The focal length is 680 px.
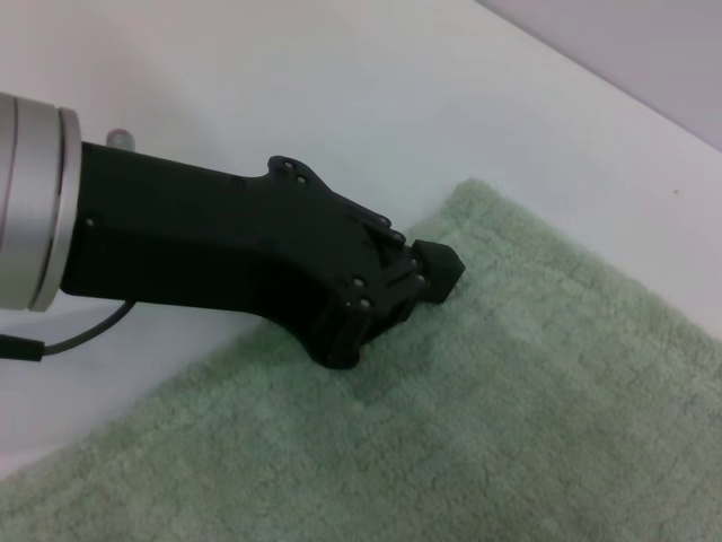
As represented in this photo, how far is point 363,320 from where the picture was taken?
0.213 meters

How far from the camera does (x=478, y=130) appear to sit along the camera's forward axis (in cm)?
35.1

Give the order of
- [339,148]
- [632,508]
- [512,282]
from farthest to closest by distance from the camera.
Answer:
[339,148] > [512,282] > [632,508]

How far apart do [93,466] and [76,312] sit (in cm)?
7.0

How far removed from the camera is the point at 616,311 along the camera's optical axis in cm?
26.3

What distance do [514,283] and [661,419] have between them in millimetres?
72

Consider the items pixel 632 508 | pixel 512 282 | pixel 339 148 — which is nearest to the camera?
pixel 632 508

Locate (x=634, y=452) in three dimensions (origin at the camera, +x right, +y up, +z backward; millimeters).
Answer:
(88, -60, -229)

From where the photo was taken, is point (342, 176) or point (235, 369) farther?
point (342, 176)

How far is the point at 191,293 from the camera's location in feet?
0.674

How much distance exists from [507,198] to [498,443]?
0.127 m

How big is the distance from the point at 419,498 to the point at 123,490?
0.309 feet

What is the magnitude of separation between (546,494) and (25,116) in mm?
188

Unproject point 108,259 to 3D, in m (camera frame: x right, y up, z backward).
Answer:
(-0.070, 0.004, -0.186)

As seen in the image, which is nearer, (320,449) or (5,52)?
(320,449)

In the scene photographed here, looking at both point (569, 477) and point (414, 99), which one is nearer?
point (569, 477)

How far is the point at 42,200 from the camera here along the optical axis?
6.81 inches

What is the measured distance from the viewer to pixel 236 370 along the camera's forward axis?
248mm

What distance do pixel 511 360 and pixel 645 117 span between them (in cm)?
17.8

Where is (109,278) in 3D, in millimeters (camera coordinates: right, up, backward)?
(-72, -2, -191)

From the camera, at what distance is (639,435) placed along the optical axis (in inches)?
9.17

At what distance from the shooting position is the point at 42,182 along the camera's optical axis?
0.570 feet

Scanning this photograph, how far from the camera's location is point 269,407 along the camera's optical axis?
0.239m
